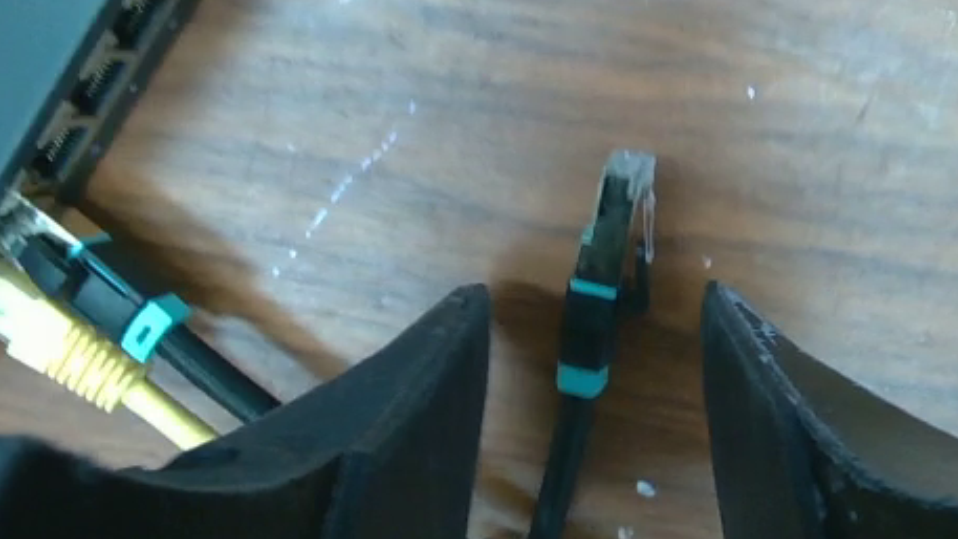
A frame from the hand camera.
In the photo, the yellow plug is found to the left of the gripper.
From the viewpoint of this photo, the yellow plug is 148 millimetres away.
